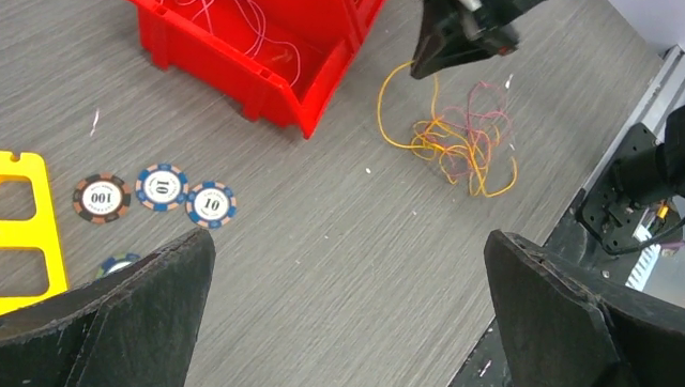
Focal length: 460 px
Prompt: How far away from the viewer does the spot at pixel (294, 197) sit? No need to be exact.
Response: 42 centimeters from the camera.

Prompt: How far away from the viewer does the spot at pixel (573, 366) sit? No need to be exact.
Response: 9 centimeters from the camera.

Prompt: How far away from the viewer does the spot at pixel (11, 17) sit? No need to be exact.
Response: 39 centimeters from the camera.

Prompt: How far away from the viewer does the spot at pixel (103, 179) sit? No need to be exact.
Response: 37 centimeters from the camera.

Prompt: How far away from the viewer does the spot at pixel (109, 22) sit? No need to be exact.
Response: 42 centimeters from the camera.

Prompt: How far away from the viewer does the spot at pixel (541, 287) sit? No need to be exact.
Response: 10 centimeters from the camera.

